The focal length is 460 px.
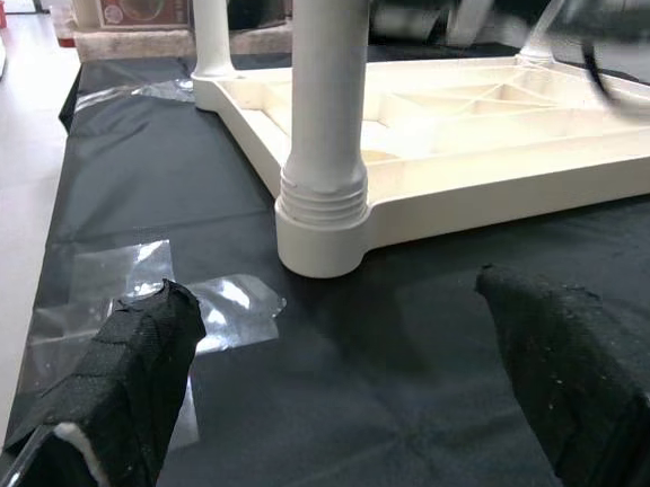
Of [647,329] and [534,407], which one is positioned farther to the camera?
[647,329]

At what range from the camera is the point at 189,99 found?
532mm

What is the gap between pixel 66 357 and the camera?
8.05 inches

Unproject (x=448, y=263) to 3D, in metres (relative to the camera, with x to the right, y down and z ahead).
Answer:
(0.075, 0.012, 0.280)

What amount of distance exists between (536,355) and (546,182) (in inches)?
10.27

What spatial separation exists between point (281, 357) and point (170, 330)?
0.431ft

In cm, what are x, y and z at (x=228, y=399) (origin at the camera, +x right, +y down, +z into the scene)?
(-4.1, 6.6, 18.9)

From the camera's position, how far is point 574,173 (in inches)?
12.41

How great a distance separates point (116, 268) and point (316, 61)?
0.535 ft

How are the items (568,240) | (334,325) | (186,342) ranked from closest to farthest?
(186,342), (334,325), (568,240)

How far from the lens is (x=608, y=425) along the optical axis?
0.210 feet

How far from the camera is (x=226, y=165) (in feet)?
1.276

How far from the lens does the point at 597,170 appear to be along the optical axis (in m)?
0.323

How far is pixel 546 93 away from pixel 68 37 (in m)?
0.874

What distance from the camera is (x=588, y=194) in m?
0.339

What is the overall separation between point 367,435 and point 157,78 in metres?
0.584

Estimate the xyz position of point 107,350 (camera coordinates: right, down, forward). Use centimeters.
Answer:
(-3.5, 1.7, 7.2)

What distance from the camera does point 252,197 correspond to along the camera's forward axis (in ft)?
1.123

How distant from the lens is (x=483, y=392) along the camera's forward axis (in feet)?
0.649

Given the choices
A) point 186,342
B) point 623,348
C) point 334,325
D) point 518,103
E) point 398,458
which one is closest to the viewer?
point 623,348

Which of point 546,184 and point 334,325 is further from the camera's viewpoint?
point 546,184

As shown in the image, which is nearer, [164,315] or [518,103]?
[164,315]

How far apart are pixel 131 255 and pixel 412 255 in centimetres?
17.2
